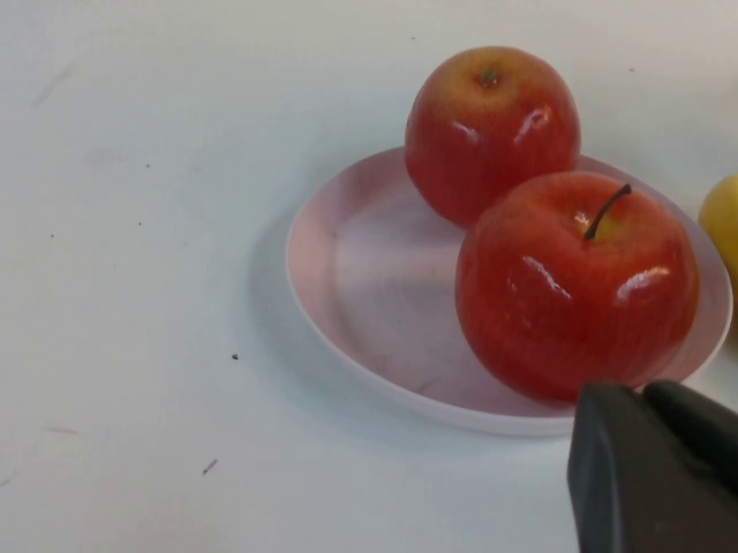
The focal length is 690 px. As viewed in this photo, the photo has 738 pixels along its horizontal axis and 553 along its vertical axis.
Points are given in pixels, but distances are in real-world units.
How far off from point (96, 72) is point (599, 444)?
47.0cm

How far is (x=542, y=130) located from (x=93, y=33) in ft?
1.26

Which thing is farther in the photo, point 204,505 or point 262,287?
point 262,287

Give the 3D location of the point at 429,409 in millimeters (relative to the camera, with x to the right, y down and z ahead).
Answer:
(23, 44, 248)

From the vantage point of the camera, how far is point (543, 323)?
224 millimetres

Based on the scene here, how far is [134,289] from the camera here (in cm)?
31.7

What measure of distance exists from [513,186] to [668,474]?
23.0cm

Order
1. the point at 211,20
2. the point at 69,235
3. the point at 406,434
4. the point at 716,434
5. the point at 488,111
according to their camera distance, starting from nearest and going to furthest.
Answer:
the point at 716,434 < the point at 406,434 < the point at 488,111 < the point at 69,235 < the point at 211,20

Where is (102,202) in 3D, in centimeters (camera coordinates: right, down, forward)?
(-13.8, -4.4, 36.8)

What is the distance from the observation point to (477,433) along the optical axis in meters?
0.26

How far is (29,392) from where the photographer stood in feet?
0.90

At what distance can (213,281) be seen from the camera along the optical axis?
0.32 m

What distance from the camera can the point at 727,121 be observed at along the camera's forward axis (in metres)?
0.42

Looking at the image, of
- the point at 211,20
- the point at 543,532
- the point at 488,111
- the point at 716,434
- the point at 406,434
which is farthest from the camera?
the point at 211,20

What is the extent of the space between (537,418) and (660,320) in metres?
0.05

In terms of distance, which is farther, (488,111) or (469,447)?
(488,111)

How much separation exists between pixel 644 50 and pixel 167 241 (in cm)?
36.3

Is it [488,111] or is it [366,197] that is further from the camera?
[366,197]

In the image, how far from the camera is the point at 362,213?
35.0cm

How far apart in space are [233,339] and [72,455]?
0.247ft

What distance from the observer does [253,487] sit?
24.1 centimetres

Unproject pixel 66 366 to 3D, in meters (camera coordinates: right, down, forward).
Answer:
(-0.120, 0.033, 0.283)

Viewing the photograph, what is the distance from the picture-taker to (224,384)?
0.28 m
